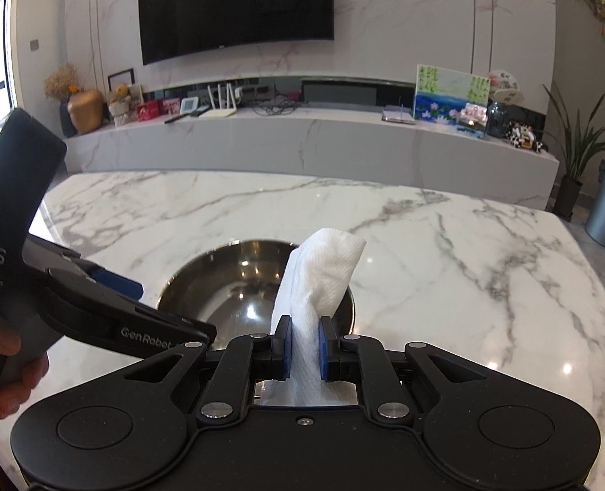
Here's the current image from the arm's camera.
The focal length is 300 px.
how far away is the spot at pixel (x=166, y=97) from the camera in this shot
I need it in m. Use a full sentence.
Measured from the camera, the spot at pixel (x=166, y=97) is 1.671 m away.
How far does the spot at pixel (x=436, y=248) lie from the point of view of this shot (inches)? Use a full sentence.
The estimated depth of the spot at pixel (x=436, y=248) from the camera is 13.6 in.
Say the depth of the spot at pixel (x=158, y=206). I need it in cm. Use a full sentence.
The distance between the lens and the spot at pixel (x=158, y=206) is 45.3 cm.
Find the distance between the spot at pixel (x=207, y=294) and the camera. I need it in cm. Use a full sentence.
In camera coordinates, the spot at pixel (x=207, y=294) has a depth of 21.7 cm.
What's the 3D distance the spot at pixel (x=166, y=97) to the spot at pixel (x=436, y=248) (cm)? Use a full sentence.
Going straight from the spot at pixel (x=166, y=97) to the spot at pixel (x=436, y=248) covers 196.5 cm.
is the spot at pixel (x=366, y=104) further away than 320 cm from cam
no
